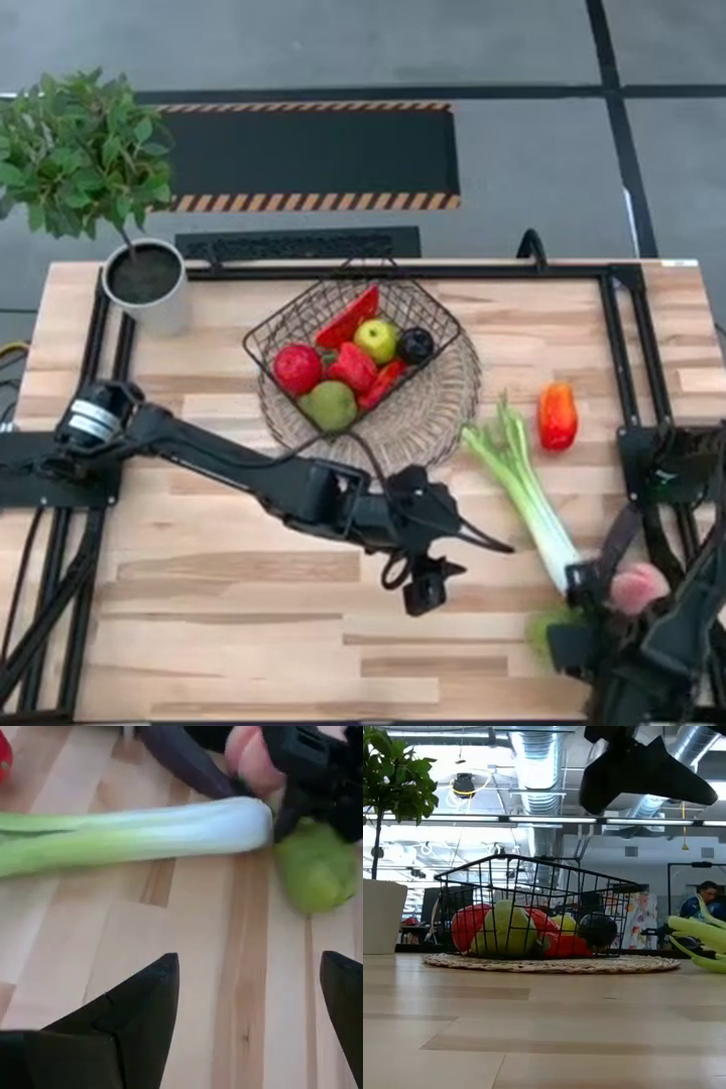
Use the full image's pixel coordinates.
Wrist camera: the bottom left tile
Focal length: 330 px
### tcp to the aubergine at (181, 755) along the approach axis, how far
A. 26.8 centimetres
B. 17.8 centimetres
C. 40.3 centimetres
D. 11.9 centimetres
A.

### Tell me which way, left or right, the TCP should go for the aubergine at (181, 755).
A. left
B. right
A.

